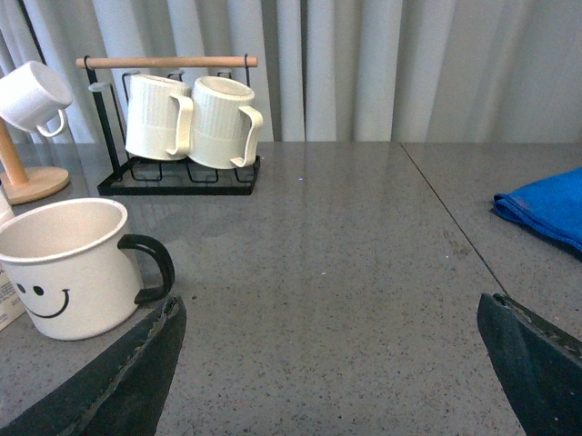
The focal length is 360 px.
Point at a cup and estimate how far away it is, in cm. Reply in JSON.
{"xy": [68, 268], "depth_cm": 25.2}
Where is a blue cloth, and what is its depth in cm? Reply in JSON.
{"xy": [546, 208], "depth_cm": 42.4}
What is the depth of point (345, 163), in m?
0.63
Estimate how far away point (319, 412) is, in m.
0.24
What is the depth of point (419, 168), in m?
0.61
